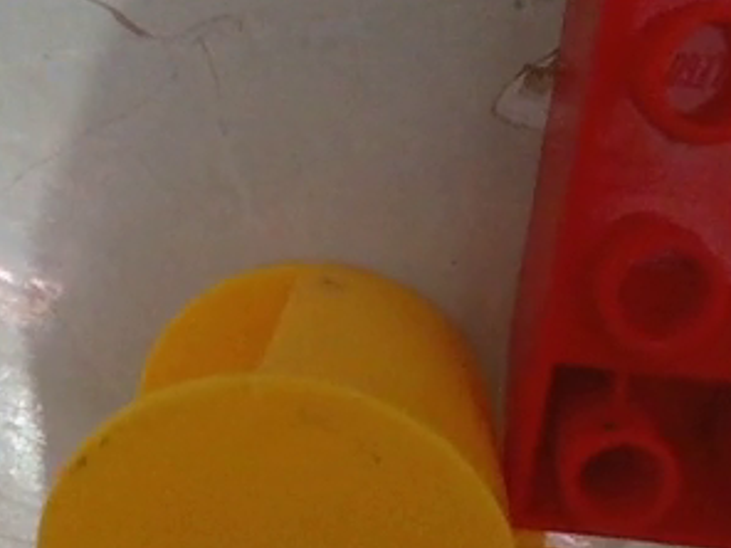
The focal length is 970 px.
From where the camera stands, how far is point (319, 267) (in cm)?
9.8

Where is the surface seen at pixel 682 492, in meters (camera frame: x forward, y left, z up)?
(0.083, -0.028, -0.019)

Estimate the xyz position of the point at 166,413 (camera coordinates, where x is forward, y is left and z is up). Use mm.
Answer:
(71, 15, -10)

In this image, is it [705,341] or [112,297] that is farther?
[112,297]

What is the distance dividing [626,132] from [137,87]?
0.152ft

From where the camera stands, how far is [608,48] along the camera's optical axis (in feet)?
0.241

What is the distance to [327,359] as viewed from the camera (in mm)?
75

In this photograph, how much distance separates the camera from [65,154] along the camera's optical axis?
0.097 m

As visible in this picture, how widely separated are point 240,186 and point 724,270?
0.046 m

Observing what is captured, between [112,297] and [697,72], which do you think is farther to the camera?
[112,297]

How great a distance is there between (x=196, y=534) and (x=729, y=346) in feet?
0.148

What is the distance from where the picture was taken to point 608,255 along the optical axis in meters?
0.076

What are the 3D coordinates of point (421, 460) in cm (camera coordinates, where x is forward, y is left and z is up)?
(7.1, -0.4, -1.4)

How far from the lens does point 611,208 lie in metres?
0.076

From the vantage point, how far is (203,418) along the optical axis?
71mm

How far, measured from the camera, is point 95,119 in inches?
3.77

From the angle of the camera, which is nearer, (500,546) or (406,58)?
(500,546)

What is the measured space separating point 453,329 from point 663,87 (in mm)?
34

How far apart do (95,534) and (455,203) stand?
4.6 centimetres

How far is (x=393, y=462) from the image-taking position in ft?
0.233

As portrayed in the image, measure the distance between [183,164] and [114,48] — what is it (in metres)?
0.012
